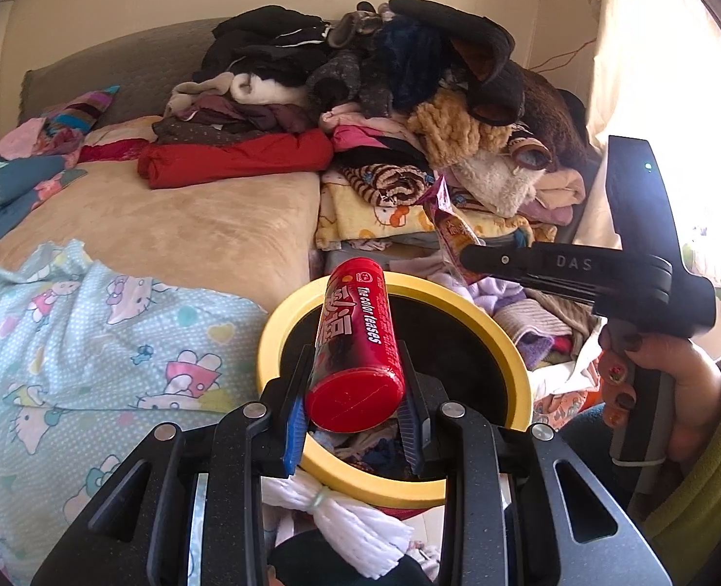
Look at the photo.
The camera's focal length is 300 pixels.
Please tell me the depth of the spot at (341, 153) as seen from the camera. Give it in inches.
31.1 inches

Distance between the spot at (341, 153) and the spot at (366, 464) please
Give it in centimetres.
76.4 centimetres

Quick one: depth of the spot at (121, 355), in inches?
8.4 inches

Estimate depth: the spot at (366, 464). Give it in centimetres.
36.3 centimetres

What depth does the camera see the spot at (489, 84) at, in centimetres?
50.6 centimetres

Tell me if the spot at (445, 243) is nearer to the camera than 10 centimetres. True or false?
false

